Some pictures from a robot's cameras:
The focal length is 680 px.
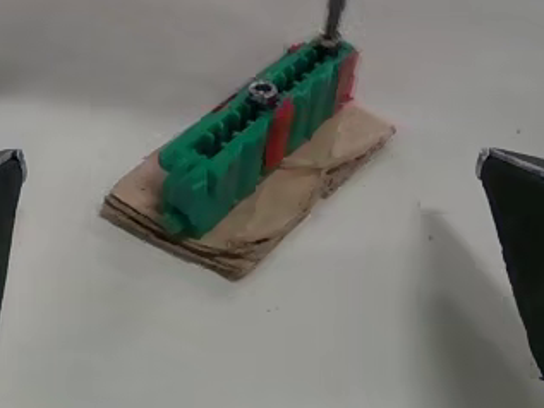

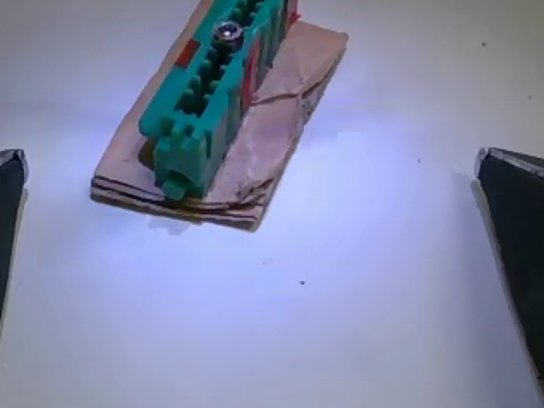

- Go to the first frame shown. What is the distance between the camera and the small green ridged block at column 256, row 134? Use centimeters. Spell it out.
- Eleven centimetres
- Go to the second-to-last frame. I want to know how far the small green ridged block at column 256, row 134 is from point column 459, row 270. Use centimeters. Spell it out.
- Four centimetres
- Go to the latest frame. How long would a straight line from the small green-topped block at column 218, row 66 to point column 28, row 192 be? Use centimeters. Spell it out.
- Four centimetres
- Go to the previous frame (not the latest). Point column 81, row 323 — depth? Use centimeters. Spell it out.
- Ten centimetres
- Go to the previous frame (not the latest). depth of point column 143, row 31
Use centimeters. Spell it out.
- Fifteen centimetres
